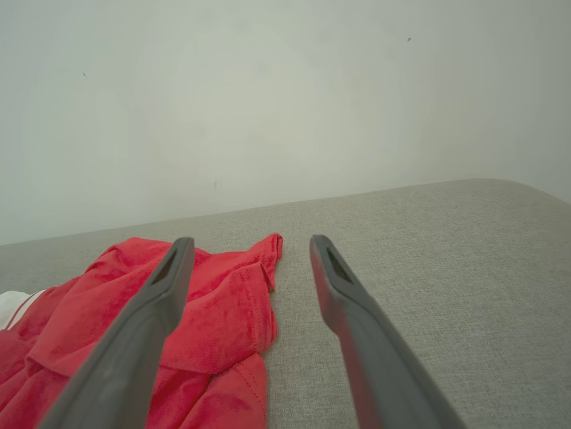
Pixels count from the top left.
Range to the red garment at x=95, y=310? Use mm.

Around 209 millimetres.

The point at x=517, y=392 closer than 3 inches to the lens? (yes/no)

No.

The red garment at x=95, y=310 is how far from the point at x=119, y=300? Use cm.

About 1.8 centimetres.

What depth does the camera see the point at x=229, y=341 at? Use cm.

It's about 18.7 centimetres away.

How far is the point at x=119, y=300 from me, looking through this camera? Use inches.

About 8.6 inches from the camera.

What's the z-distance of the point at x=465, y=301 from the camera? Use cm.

It's about 23.5 centimetres away.

